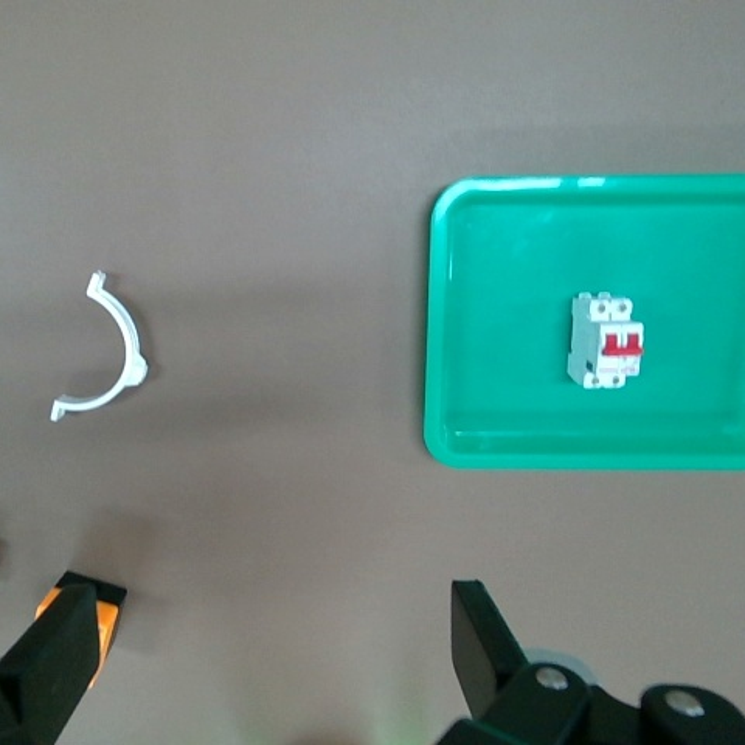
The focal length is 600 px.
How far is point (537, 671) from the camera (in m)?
0.11
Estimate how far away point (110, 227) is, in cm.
55.4
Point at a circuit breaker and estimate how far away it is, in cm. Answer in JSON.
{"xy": [606, 343], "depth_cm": 49.1}
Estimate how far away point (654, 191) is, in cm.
50.0
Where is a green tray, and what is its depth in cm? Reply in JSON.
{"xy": [466, 311], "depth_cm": 55.8}
